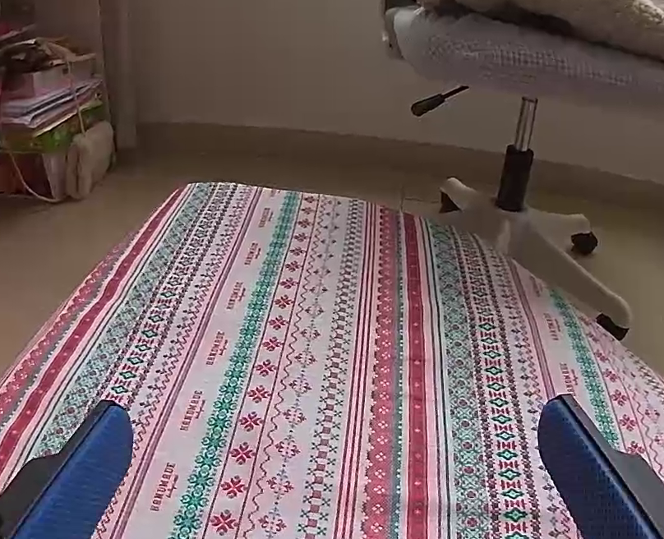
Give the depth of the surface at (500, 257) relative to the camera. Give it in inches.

I'd estimate 22.6 in.

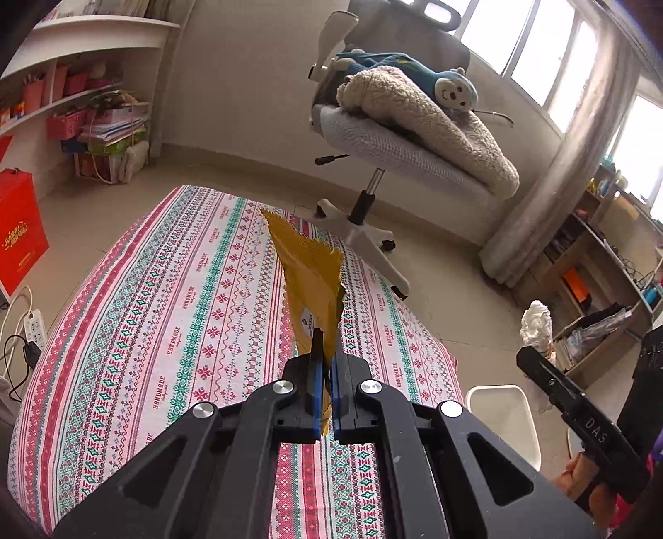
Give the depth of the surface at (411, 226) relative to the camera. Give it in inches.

I'd estimate 55.0 in.

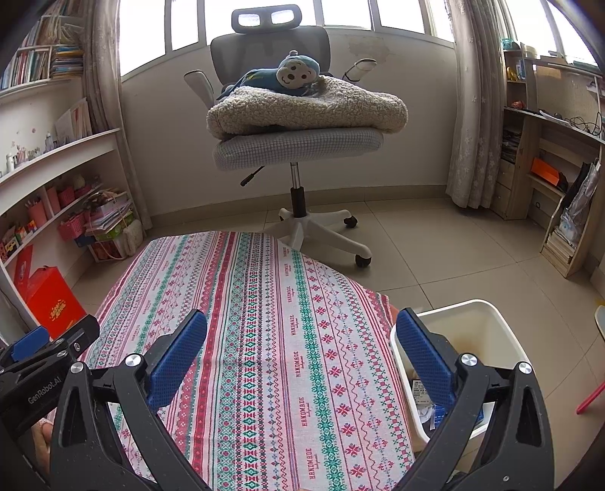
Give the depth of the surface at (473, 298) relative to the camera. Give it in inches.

I'd estimate 25.7 in.

